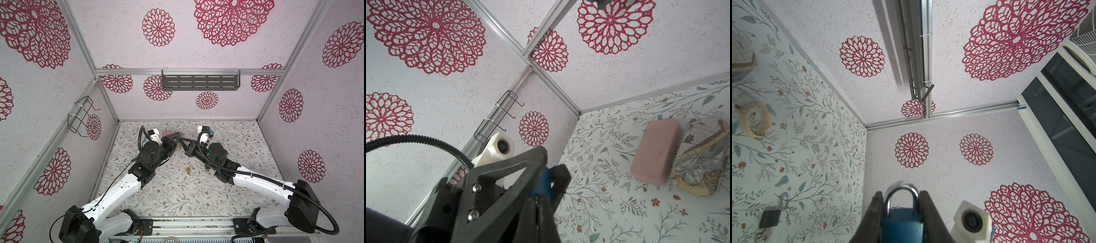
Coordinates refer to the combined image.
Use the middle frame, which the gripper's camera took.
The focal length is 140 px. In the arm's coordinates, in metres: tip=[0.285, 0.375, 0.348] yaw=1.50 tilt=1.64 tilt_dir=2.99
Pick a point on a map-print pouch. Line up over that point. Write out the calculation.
Map-print pouch: pixel (704, 161)
Going straight down, the gripper lands at: (536, 203)
Offset right in the image: about 0.151 m
Offset up in the image: about 0.149 m
Image right, in the arm's axes = (cos(yaw), sin(yaw)) = (cos(1.50), sin(1.50)) = (0.071, 0.997)
Image up, in the arm's axes = (-sin(yaw), cos(yaw)) = (-0.997, 0.071)
Move = offset right * image right + offset up * image up = 0.151 * (0.071, 0.997) + 0.149 * (-0.997, 0.071) = (-0.138, 0.161) m
New position = tip + move = (0.285, 0.375) + (-0.138, 0.161) = (0.147, 0.536) m
Distance to move = sqrt((-0.138)^2 + 0.161^2) = 0.212 m
Lined up to begin with (within 0.02 m)? 0.212 >= 0.02, so no
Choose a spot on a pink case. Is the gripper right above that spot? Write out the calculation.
Pink case: pixel (655, 150)
Going straight down, the gripper lands at: (536, 203)
Offset right in the image: about 0.117 m
Offset up in the image: about 0.225 m
Image right, in the arm's axes = (cos(yaw), sin(yaw)) = (cos(1.50), sin(1.50)) = (0.071, 0.997)
Image up, in the arm's axes = (-sin(yaw), cos(yaw)) = (-0.997, 0.071)
Move = offset right * image right + offset up * image up = 0.117 * (0.071, 0.997) + 0.225 * (-0.997, 0.071) = (-0.216, 0.133) m
New position = tip + move = (0.285, 0.375) + (-0.216, 0.133) = (0.069, 0.508) m
Distance to move = sqrt((-0.216)^2 + 0.133^2) = 0.254 m
Lined up (within 0.02 m)? 0.254 >= 0.02, so no
